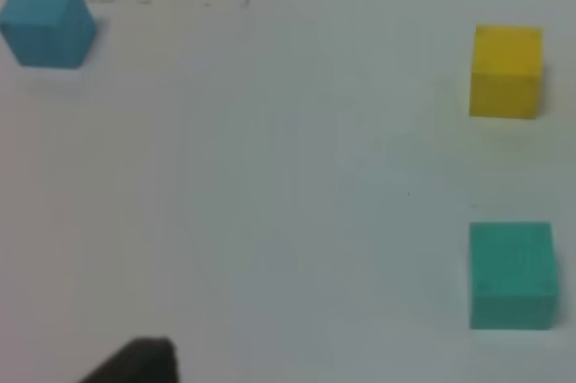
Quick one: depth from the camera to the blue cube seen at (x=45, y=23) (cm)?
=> approximately 48.0 centimetres
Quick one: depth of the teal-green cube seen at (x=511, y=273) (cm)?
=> approximately 36.0 centimetres
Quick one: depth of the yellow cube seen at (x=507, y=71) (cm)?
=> approximately 43.8 centimetres
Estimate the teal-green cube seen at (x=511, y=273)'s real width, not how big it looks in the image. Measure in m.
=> approximately 0.043 metres
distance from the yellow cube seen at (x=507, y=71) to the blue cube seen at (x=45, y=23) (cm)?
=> approximately 29.1 centimetres
